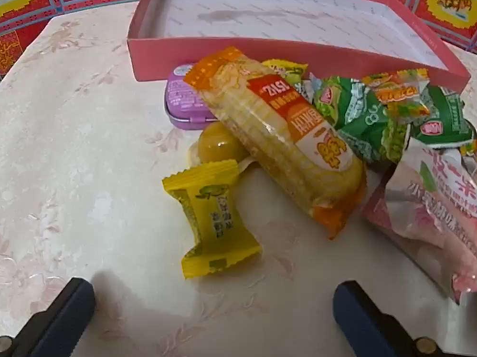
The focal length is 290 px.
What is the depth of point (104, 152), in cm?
15.3
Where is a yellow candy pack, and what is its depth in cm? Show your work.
Location: (204, 188)
Edge pixels: (195, 167), (224, 268)
Span in pixels = sqrt((224 - 195)**2 + (268 - 167)**2) = 105 px
Physical span ~ 4.6 cm
Distance = focal length * physical span / span in pixels = 290 * 4.6 / 105 = 12.7 cm
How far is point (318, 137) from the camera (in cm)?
11.9
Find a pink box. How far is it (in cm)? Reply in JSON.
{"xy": [344, 29], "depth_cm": 23.4}
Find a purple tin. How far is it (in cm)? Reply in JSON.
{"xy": [188, 111], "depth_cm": 15.0}
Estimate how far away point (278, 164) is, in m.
0.118
